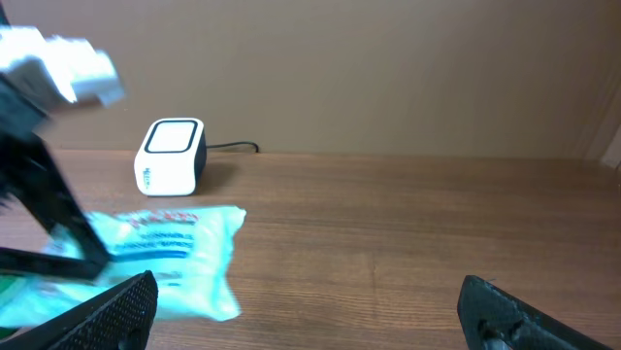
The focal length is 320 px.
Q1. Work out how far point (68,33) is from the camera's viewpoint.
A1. The depth is 548 mm.

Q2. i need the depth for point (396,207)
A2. Somewhere near 463 mm.

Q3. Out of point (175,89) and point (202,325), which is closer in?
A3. That's point (202,325).

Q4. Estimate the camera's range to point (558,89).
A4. Around 556 mm.

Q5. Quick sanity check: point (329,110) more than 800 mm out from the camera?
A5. no

